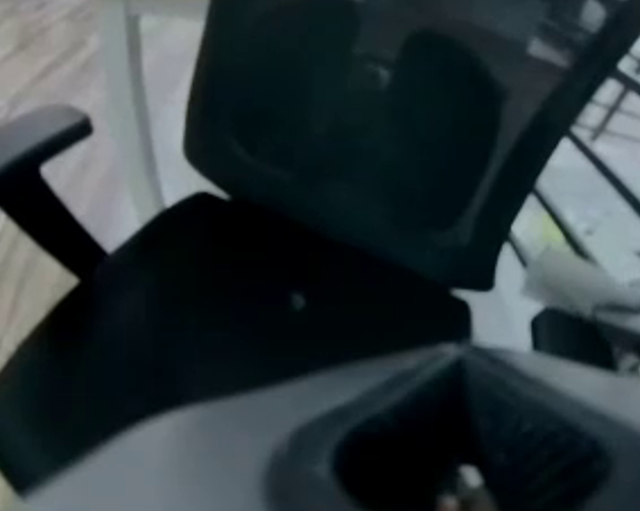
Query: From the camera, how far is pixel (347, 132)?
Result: 37.4 cm.
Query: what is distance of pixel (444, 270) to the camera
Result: 42.9 cm.
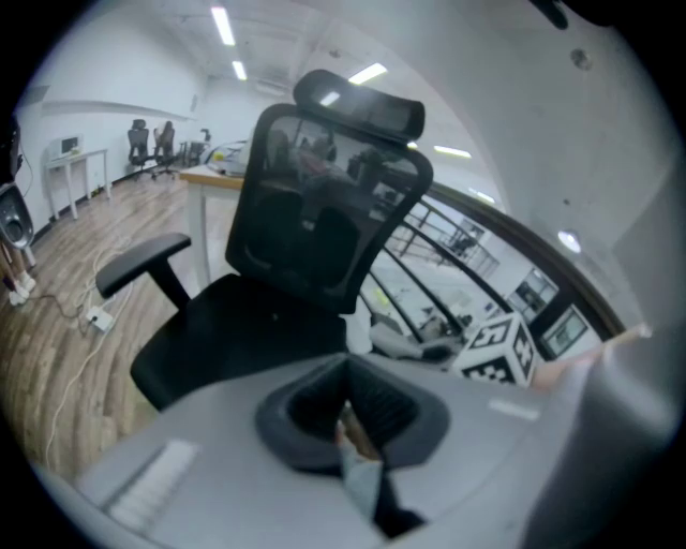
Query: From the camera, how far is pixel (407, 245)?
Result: 248.3 cm.
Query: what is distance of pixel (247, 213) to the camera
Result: 40.5 cm.
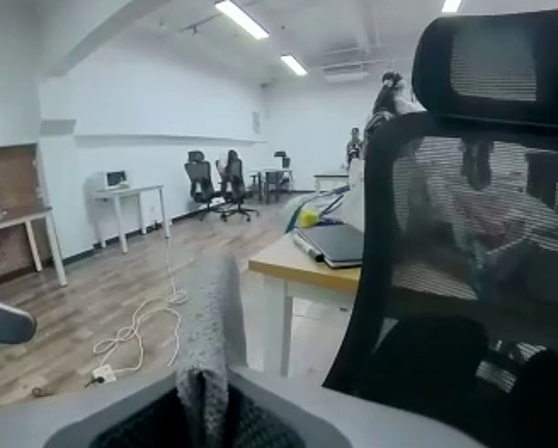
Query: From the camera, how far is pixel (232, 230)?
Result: 357.3 cm.
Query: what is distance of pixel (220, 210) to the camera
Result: 459.4 cm.
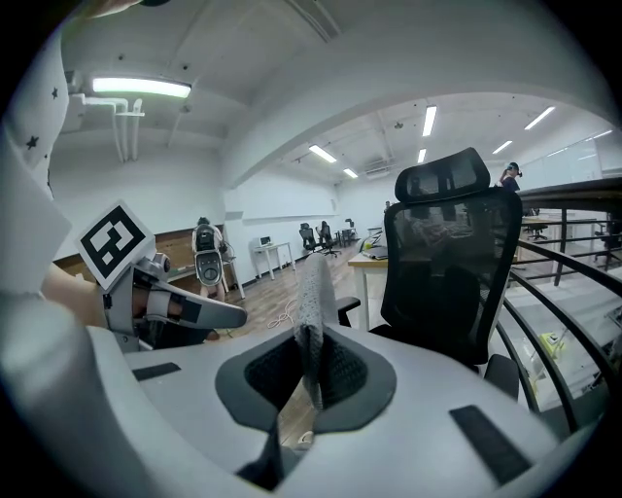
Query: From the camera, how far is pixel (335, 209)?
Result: 613.8 cm.
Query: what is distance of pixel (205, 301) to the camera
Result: 11.4 cm.
